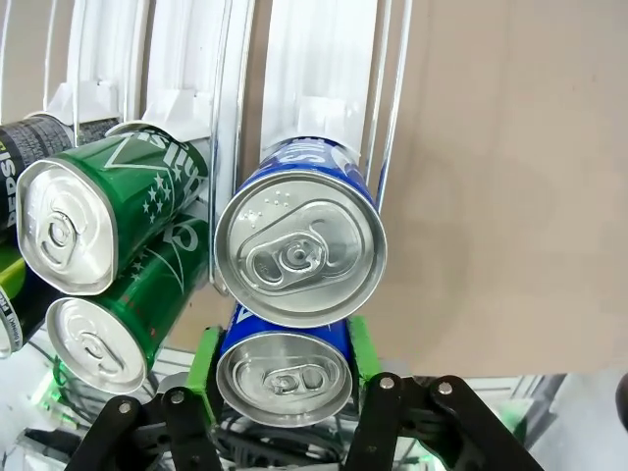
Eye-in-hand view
The camera sees the spot at <43, 92> at a depth of 20.5 cm.
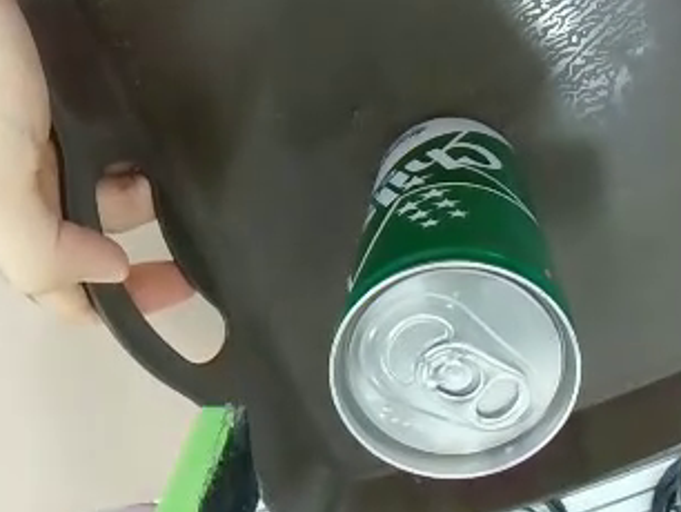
The camera sees the spot at <354, 390> at a depth of 18.2 cm.
